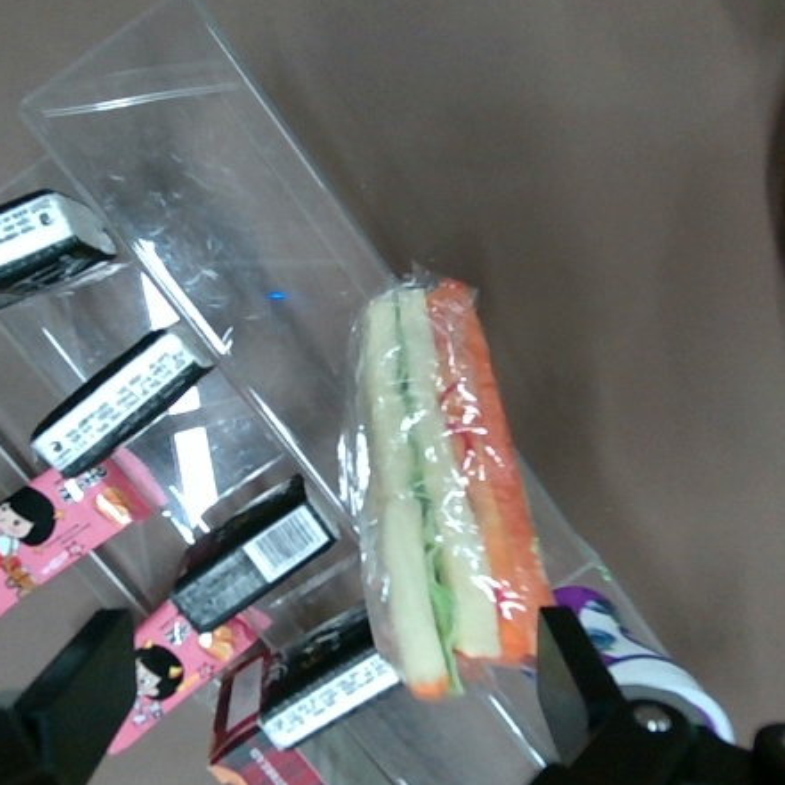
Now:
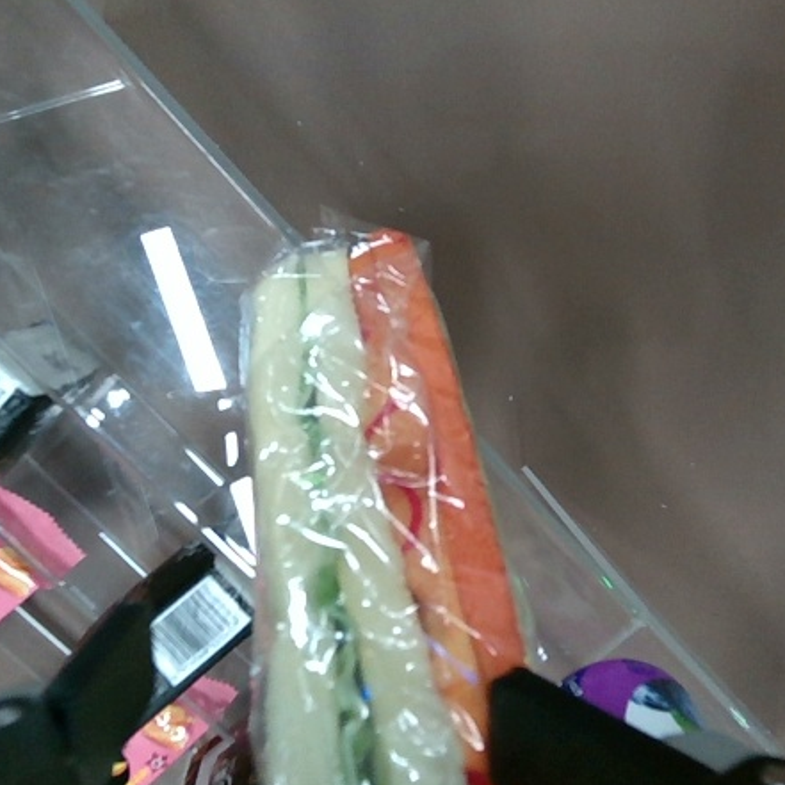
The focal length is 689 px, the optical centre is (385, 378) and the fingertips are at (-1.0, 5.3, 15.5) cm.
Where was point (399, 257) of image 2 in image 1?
[459, 296]
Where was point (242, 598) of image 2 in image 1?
[324, 524]
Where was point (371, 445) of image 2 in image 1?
[442, 405]
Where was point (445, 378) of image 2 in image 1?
[486, 373]
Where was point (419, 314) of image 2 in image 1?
[471, 333]
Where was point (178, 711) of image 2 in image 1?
[228, 631]
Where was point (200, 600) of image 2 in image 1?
[295, 523]
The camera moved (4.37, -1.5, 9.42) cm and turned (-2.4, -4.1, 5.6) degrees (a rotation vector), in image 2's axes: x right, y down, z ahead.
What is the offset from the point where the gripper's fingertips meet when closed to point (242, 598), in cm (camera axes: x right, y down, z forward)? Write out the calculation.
Match in image 1: (324, 524)
Lens distortion: small
Corrected for the turn = (324, 524) rotated by (2.4, 4.1, -5.6) degrees = (387, 497)
Shift in x = 387 - 242 = 145 px
Pixels from centre = 387 - 385 = 2 px
Depth = (focal length * move right - pixels from centre * move ahead) / shift = (689 * 4.37 - 2 * 9.42) / 145 = (3010.93 - 18.84) / 145 = 2992.09 / 145 = 20.6 cm
Right of the camera = (x - centre x) * depth / focal length = (242 - 385) * 20.6 / 689 = -4.3 cm
Down from the camera = (y - centre y) * depth / focal length = (598 - 378) * 20.6 / 689 = 6.6 cm
From the fingertips = (right, down, depth) - fingertips = (-4.3, 6.6, 20.6) - (-1.0, 5.3, 15.5) = (-3.3, 1.3, 5.1) cm
Is that point where the fingertips would close? no
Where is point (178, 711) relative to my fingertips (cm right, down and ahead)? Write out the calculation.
Match in image 1: (228, 631)
Lens distortion: small
Corrected for the turn = (228, 631) rotated by (2.4, 4.1, -5.6) degrees = (304, 607)
Shift in x = 304 - 178 = 126 px
Pixels from centre = 304 - 385 = -81 px
Depth = (focal length * move right - pixels from centre * move ahead) / shift = (689 * 4.37 - (-81) * 9.42) / 126 = (3010.93 - (-763.02)) / 126 = 3773.95 / 126 = 30.0 cm
Right of the camera: about -9.1 cm
Down from the camera: about 14.6 cm
From the fingertips = (right, down, depth) - fingertips = (-9.1, 14.6, 30.0) - (-1.0, 5.3, 15.5) = (-8.1, 9.3, 14.5) cm
Is that point where the fingertips would close? no
